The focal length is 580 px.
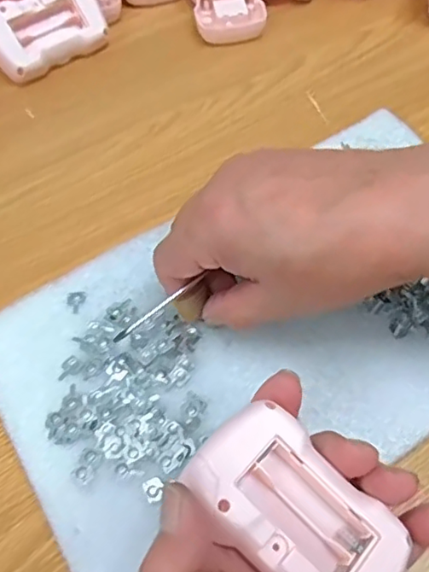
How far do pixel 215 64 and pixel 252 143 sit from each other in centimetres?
9.2

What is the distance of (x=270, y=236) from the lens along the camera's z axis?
0.760ft

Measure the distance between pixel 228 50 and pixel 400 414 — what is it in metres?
0.320

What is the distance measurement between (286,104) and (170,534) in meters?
0.331

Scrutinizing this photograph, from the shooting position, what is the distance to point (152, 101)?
0.438 metres

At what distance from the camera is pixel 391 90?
17.14 inches

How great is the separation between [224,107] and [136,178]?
90mm

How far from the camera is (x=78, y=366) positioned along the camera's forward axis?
305mm

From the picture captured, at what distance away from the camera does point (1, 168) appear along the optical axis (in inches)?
15.83

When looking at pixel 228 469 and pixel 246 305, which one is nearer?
pixel 228 469

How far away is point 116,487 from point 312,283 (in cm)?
13.1

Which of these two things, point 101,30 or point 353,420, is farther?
point 101,30

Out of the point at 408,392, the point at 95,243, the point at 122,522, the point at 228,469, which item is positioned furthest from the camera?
the point at 95,243

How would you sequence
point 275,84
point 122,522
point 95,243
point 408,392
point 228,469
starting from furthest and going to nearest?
point 275,84 > point 95,243 > point 408,392 > point 122,522 > point 228,469

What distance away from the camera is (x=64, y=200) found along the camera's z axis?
1.254ft

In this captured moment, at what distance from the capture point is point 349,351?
0.986 feet

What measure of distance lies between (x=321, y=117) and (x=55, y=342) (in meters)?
0.245

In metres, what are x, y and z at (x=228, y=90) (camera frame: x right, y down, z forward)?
(0.011, -0.144, 0.439)

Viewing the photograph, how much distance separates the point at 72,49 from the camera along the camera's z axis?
459mm

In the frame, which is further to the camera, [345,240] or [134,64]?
[134,64]

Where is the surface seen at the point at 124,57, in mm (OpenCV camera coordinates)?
(-71, -180, 473)

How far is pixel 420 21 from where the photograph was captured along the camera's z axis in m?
0.481

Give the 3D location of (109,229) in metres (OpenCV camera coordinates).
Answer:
(-0.064, -0.035, 0.364)
